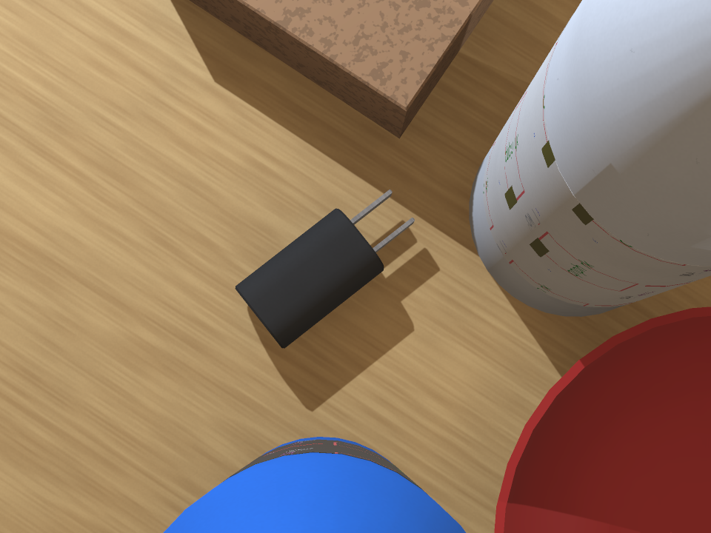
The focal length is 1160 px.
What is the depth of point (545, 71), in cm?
28.0
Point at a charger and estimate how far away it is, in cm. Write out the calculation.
Location: (314, 275)
Endpoints: (306, 231), (355, 292)
Size in pixels = √((355 - 306)² + (292 - 231)²) = 78 px
Actual size ≈ 2.7 cm
Distance from the camera = focal length × actual size / size in pixels = 1160 × 2.7 / 78 = 40.2 cm
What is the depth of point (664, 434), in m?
0.41
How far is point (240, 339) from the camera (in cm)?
41.6
